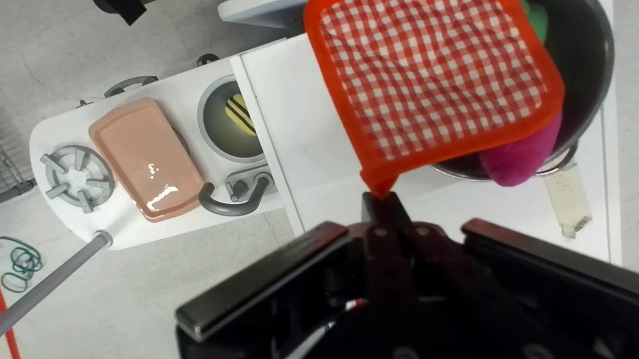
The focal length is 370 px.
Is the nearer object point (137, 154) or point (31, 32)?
point (137, 154)

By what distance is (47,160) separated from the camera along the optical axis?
2.313ft

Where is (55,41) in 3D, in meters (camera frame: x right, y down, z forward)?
(-0.769, -0.403, 1.070)

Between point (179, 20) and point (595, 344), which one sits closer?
point (595, 344)

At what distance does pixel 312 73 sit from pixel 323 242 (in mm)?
180

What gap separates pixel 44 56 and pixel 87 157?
62.6 centimetres

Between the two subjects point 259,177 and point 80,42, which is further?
point 80,42

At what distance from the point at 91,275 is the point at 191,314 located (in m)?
1.549

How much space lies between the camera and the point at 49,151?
708 mm

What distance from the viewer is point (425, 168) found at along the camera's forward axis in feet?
0.947

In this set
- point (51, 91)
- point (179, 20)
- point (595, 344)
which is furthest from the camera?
point (51, 91)

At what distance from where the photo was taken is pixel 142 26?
103.9 centimetres

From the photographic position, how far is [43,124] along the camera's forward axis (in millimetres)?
695

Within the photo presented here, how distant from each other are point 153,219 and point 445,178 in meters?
0.610

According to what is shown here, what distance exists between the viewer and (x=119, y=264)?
4.393 feet

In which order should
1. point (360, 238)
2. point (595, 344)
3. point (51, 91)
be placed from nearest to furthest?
point (595, 344) → point (360, 238) → point (51, 91)

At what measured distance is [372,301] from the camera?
3.40 inches

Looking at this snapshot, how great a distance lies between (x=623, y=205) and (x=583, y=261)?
51.79 inches

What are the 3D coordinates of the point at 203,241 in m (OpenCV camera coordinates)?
(-0.405, 0.219, 1.288)

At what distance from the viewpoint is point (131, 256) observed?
1.326 meters

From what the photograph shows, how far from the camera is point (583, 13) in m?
0.199

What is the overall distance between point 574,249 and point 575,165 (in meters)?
0.072

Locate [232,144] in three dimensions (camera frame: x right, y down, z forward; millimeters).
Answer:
(-163, -65, 691)
